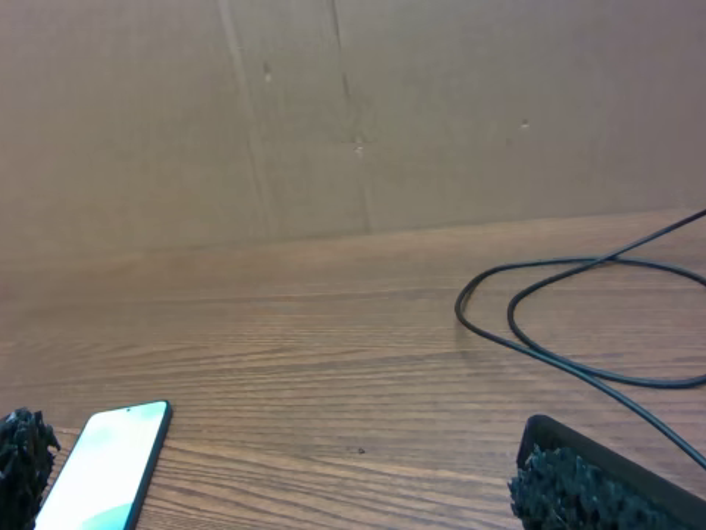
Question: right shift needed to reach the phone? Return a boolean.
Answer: False

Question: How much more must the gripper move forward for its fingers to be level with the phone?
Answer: 6.6in

